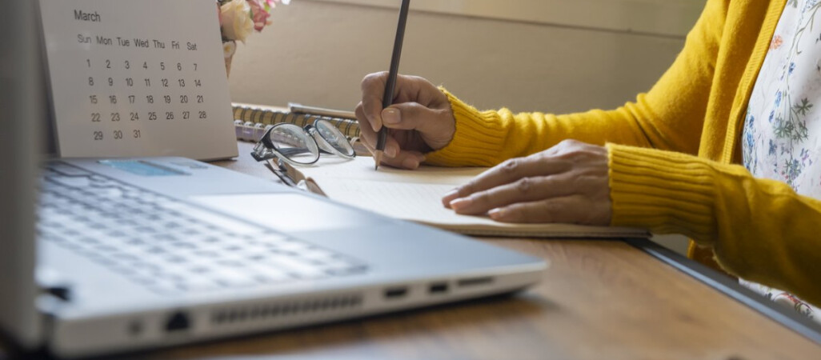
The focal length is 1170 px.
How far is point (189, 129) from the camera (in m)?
1.161
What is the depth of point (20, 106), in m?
0.593
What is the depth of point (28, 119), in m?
0.593
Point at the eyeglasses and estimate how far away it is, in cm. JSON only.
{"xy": [302, 142], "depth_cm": 123.1}
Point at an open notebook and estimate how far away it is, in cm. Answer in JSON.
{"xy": [427, 198], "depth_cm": 101.3}
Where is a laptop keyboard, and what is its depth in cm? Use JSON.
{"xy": [172, 238], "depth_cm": 71.1}
